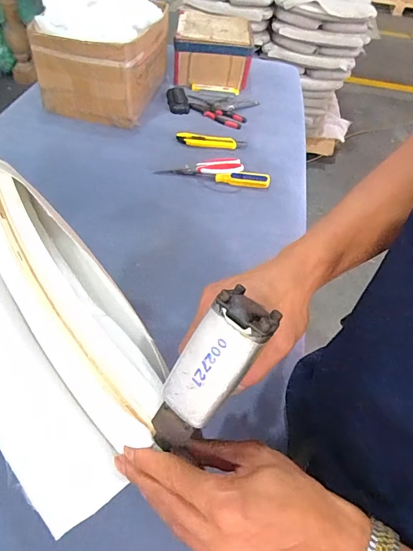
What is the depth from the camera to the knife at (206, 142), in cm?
87.6
